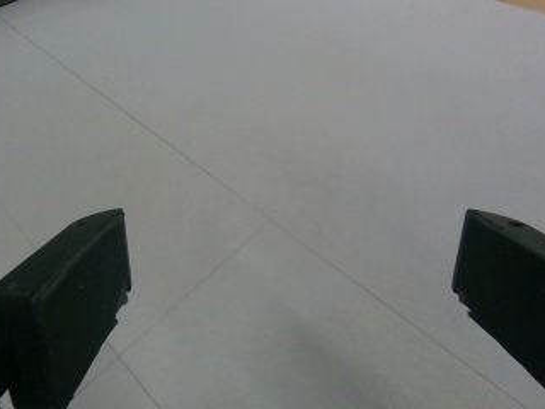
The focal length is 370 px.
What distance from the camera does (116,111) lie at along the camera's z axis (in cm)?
24.7

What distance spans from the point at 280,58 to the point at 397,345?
220 millimetres

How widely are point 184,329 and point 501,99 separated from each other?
24.8 cm

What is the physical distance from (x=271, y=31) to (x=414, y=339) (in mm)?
262

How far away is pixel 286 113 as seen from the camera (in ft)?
0.807

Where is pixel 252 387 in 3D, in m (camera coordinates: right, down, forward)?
(-0.008, 0.072, 0.145)

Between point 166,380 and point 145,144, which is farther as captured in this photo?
point 145,144

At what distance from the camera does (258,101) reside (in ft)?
0.834

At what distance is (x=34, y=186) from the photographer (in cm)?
20.7

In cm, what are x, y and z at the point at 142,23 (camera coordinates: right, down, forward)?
(-11.5, -16.1, 32.1)

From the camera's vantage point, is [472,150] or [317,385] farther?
[472,150]

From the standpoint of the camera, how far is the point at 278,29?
1.027 ft

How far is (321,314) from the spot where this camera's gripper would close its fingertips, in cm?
6.8

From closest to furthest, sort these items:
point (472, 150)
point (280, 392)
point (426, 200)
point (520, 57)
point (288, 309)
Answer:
point (280, 392) < point (288, 309) < point (426, 200) < point (472, 150) < point (520, 57)

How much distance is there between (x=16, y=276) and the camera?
6.3 cm

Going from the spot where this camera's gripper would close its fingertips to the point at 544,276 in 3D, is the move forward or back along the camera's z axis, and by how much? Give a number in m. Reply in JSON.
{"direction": "back", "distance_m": 0.042}

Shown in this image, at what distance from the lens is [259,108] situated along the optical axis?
0.249 m

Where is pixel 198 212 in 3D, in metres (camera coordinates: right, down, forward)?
(-0.040, 0.004, 0.197)

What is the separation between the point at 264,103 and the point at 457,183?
5.10 inches

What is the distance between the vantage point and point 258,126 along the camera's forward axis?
0.782 ft

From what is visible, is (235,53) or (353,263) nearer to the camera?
(353,263)

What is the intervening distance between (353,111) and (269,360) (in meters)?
0.167

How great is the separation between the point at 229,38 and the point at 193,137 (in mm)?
121

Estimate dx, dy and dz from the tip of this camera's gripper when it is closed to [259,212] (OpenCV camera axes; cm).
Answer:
(-1.1, -0.2, 8.5)

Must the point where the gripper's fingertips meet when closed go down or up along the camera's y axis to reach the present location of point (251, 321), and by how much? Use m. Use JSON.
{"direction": "down", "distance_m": 0.045}

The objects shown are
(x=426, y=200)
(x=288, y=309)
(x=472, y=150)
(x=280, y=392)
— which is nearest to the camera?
(x=280, y=392)

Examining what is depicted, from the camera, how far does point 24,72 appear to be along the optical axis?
0.274 m
